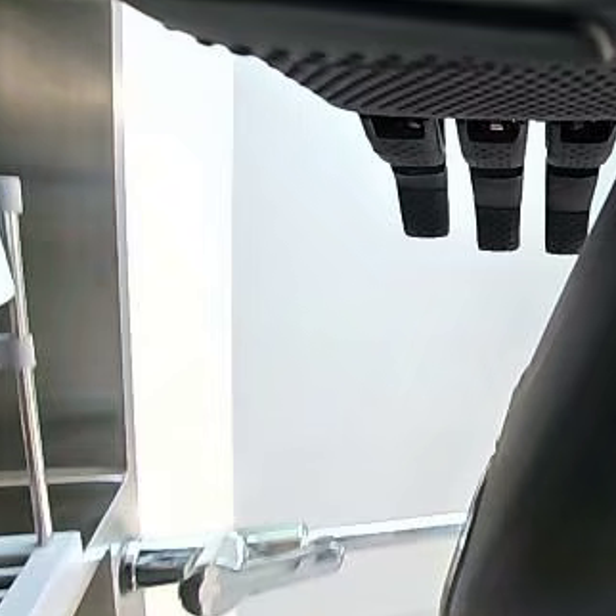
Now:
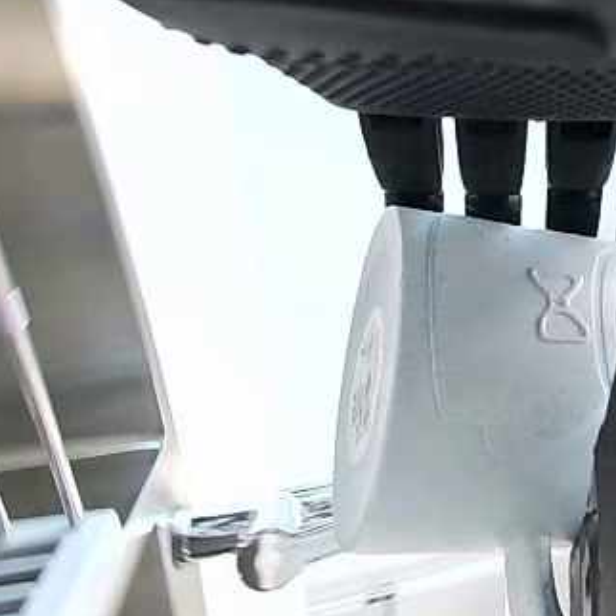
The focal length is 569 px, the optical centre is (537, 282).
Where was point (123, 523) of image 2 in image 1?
[84, 545]
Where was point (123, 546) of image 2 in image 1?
[81, 566]
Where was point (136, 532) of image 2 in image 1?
[91, 557]
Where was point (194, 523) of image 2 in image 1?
[142, 554]
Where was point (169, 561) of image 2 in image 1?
[117, 587]
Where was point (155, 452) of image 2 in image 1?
[117, 485]
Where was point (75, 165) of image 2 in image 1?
[96, 227]
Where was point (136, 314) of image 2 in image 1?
[126, 358]
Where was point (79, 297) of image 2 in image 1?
[79, 339]
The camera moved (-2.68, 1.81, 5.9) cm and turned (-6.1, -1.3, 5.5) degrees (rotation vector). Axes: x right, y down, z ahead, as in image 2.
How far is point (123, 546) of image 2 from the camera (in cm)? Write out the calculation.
In image 1: (81, 566)
Lens distortion: small
Without the rotation = (81, 566) rotated by (6.1, 1.3, -5.5) degrees = (147, 528)
Parallax in x = 147 - 123 = 24 px
Pixels from centre = 147 - 537 = -390 px
Depth = (focal length · move right - pixels from centre · move ahead) / parallax = (569 · (-2.68) - (-390) · 5.9) / 24 = (-1524.92 - (-2301)) / 24 = 776.08 / 24 = 32.3 cm
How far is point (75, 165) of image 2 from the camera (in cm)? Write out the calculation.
In image 1: (96, 227)
Lens distortion: small
Without the rotation = (96, 227) rotated by (6.1, 1.3, -5.5) degrees = (105, 209)
Parallax in y = 209 - 165 = 44 px
Pixels from centre = 209 - 282 = -73 px
Depth = (focal length · move down - pixels from centre · move ahead) / parallax = (569 · 1.81 - (-73) · 5.9) / 44 = (1029.89 - (-430.7)) / 44 = 1460.59 / 44 = 33.2 cm
